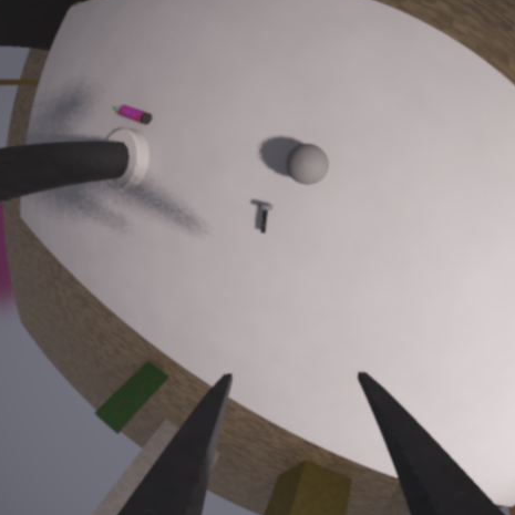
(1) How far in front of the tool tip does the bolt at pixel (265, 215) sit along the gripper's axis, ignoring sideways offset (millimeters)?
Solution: Approximately 146 mm
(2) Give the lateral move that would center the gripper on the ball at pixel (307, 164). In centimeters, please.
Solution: Right by 1.4 cm
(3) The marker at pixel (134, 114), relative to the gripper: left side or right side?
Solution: Left
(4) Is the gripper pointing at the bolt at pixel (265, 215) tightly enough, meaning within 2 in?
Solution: Nope
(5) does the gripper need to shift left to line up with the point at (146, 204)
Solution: Yep
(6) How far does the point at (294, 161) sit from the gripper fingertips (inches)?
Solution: Approximately 6.7 in
